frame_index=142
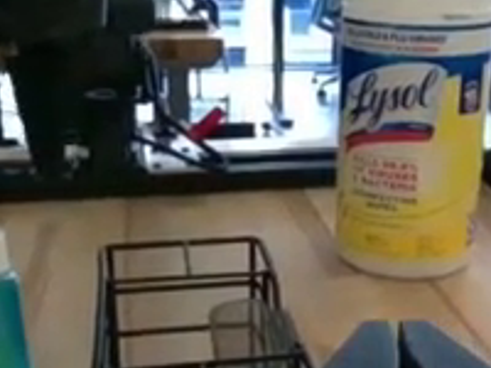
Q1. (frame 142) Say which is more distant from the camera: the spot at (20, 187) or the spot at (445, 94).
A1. spot at (20, 187)

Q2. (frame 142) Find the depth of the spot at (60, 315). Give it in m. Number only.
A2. 0.516

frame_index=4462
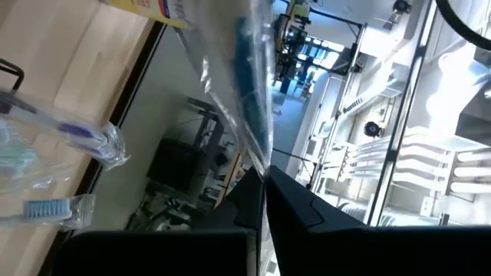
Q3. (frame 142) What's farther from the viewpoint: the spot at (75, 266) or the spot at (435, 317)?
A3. spot at (75, 266)

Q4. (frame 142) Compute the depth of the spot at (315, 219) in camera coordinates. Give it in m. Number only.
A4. 0.669

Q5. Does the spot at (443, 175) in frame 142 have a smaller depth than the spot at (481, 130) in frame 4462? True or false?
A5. True.

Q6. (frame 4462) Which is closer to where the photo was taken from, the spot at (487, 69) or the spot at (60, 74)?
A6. spot at (60, 74)

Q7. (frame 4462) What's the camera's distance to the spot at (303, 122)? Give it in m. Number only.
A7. 4.395

